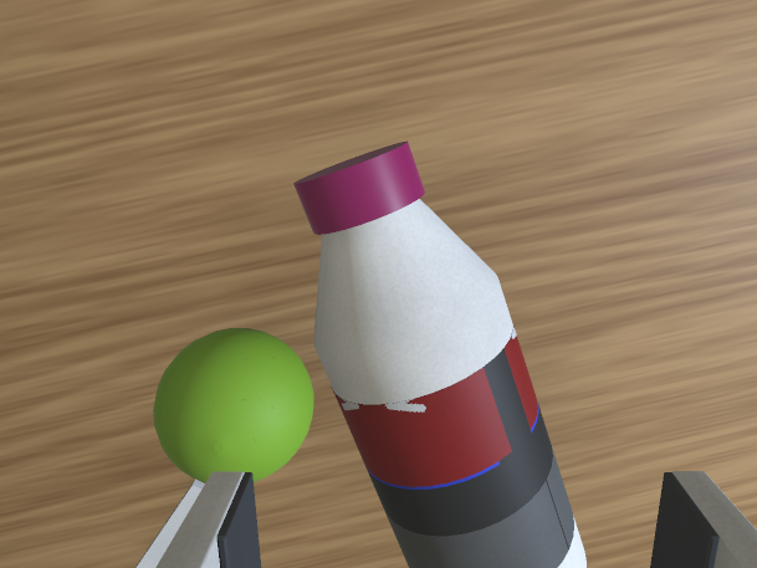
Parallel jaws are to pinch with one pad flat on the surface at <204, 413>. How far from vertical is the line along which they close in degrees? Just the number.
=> 23
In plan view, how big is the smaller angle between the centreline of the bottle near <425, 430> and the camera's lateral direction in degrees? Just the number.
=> 70
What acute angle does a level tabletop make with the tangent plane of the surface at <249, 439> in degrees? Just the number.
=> 22
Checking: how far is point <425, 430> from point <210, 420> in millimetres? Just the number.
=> 52
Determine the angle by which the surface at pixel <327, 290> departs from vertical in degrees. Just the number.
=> 27
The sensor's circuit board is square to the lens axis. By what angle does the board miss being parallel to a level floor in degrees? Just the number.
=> 16
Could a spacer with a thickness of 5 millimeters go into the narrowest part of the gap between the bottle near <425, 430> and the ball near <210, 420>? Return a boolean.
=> true
